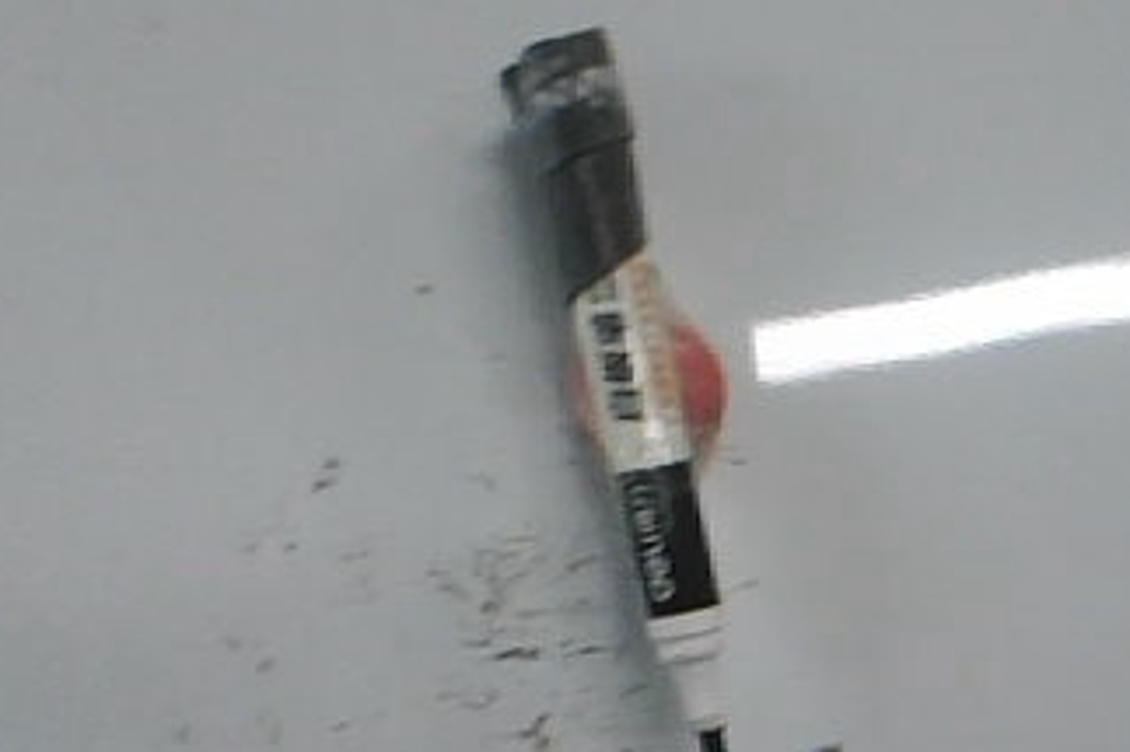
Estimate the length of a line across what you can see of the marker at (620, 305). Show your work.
Real size ≈ 12.2 cm
Opposite edges: (550, 39), (720, 685)
Apparent size = √((720 - 550)² + (685 - 39)²) = 668 px
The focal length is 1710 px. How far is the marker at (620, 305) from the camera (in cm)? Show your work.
Depth = focal length · real size / apparent size = 1710 · 12.2 / 668 = 31.2 cm
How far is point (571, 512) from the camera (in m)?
0.340
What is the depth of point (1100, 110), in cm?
34.3
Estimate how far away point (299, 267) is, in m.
0.334
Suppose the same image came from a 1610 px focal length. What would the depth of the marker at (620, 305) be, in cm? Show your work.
Depth = focal length · real size / apparent size = 1610 · 12.2 / 668 = 29.4 cm
